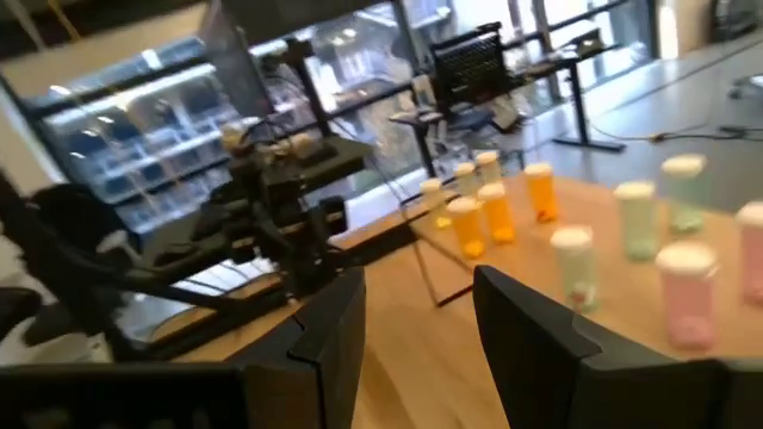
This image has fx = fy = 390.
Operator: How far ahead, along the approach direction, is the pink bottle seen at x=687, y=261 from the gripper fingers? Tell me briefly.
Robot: About 9.5 cm.
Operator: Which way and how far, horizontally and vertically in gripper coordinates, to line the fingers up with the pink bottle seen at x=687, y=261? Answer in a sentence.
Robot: Shift 15.6 cm right and 4.4 cm down.
